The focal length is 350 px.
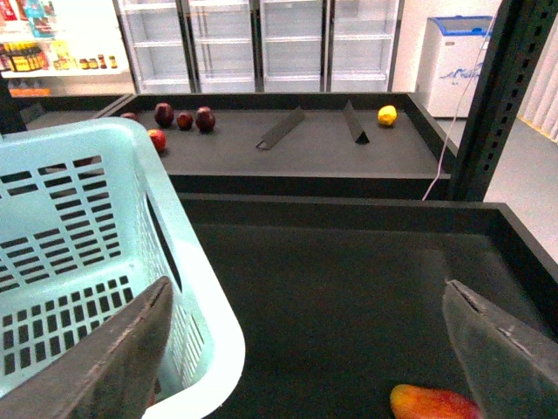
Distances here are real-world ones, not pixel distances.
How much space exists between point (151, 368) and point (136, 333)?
0.046 feet

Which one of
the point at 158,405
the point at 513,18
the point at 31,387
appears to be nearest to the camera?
the point at 31,387

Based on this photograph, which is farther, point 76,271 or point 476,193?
point 476,193

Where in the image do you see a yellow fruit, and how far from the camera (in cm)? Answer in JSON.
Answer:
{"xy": [386, 114], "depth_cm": 131.7}

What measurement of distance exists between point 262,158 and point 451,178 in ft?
1.811

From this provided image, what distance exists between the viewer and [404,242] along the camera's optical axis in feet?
2.486

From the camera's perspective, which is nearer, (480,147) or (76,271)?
(76,271)

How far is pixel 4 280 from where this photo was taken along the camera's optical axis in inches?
15.14

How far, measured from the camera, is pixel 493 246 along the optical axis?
2.418 feet

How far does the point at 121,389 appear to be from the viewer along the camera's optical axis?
0.239ft

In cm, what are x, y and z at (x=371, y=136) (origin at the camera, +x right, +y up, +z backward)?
(33.4, 27.7, -124.8)

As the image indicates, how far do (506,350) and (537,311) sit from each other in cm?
66.6

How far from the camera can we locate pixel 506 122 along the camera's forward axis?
2.234ft

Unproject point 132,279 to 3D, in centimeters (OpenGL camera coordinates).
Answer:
(-18.0, -8.1, -42.6)

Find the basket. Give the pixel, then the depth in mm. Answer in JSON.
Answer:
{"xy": [87, 243], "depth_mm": 405}

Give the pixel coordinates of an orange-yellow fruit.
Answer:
[435, 403]

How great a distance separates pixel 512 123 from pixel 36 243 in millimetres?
816

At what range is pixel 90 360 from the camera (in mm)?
66

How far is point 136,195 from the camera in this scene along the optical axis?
363mm

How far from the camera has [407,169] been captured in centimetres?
102.6
